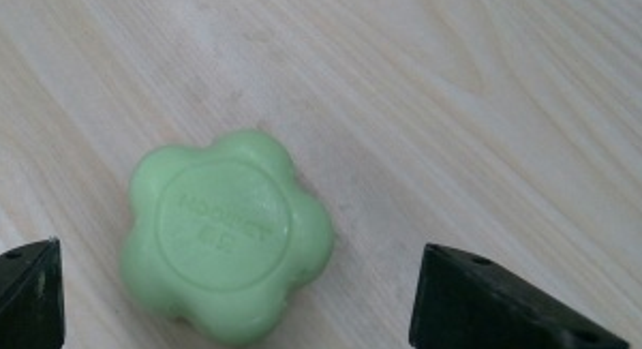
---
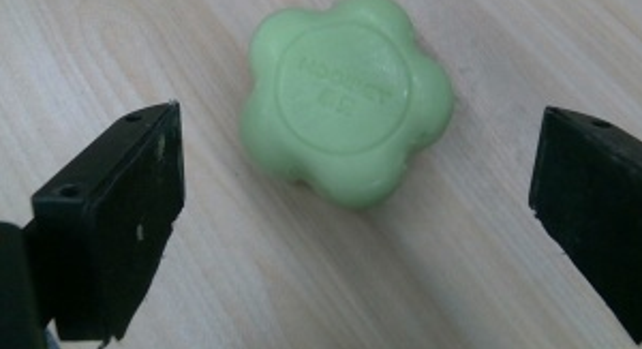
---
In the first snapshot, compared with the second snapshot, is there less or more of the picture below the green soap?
less
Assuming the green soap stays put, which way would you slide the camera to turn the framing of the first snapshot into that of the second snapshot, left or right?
left
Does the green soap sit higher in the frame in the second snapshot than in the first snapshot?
yes
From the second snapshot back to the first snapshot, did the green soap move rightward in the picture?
no
